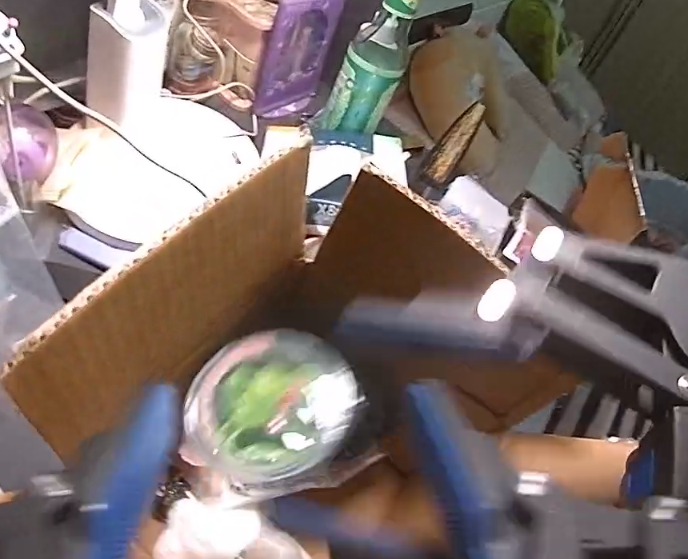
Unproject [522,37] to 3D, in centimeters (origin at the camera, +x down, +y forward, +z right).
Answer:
(-70.8, 126.6, 54.8)

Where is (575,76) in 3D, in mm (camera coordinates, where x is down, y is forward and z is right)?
(-709, 1511, 848)

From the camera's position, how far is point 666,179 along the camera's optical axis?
107.3cm

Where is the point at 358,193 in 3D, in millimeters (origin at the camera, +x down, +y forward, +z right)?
(-36, 206, 7)

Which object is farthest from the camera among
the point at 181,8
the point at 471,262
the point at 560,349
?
the point at 181,8

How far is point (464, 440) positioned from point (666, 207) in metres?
1.255

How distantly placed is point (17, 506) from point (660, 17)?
2.771m

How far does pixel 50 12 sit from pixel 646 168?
1.772 meters

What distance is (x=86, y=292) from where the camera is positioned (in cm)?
12.4

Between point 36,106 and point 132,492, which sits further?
point 36,106

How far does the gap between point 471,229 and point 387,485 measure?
9.84 inches

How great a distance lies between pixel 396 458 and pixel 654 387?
220mm

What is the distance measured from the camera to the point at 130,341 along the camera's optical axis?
0.494ft

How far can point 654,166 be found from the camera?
61.88 inches

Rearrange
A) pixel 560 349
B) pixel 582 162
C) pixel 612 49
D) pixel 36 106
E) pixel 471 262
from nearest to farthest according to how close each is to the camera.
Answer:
pixel 560 349 < pixel 471 262 < pixel 36 106 < pixel 582 162 < pixel 612 49

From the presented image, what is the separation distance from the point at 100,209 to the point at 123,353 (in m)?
0.220

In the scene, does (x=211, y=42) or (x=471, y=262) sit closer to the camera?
(x=471, y=262)

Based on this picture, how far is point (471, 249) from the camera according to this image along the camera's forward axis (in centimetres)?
19.2

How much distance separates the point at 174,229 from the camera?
0.147 meters

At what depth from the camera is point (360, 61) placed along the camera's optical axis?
361mm

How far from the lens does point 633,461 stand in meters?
0.141

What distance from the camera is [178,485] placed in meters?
0.233

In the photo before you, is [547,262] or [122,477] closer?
[122,477]
